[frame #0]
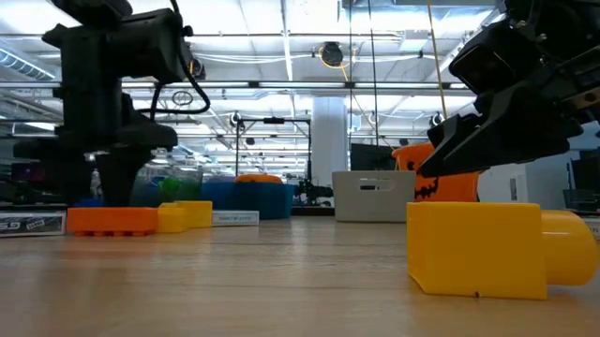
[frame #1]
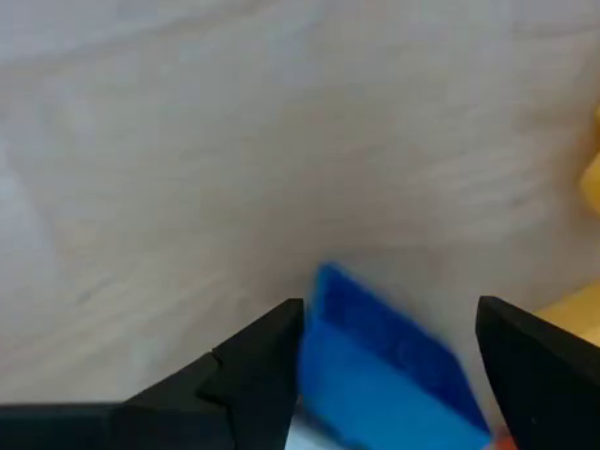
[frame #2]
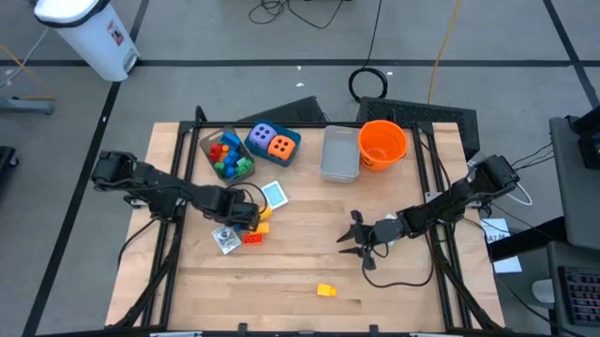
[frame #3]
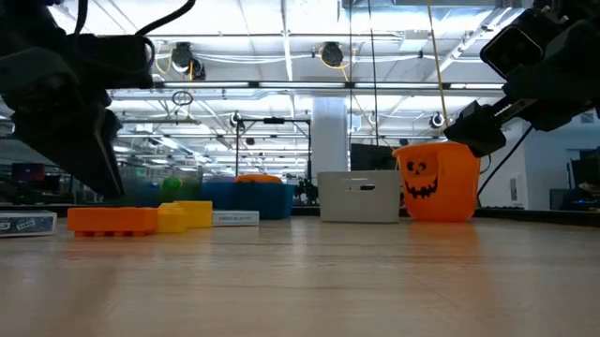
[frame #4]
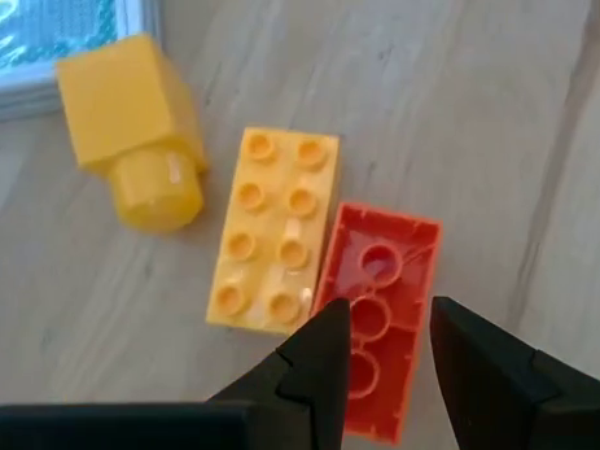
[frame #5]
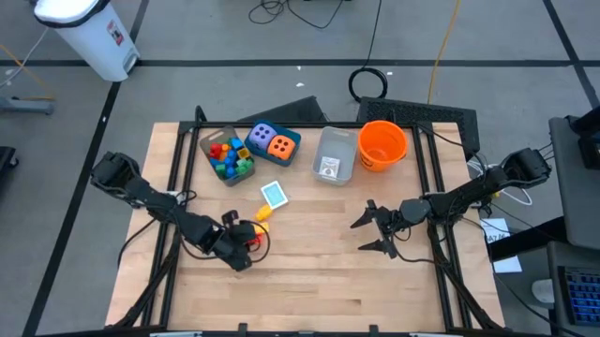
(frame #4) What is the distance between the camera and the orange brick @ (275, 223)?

approx. 13.1 cm

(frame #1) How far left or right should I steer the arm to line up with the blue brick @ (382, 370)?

0.2 cm to the left

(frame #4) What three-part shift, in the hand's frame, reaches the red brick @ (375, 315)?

0.3 cm to the left, then 0.2 cm down, then 0.1 cm forward

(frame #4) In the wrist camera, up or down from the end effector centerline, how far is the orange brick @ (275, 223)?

1.5 cm up

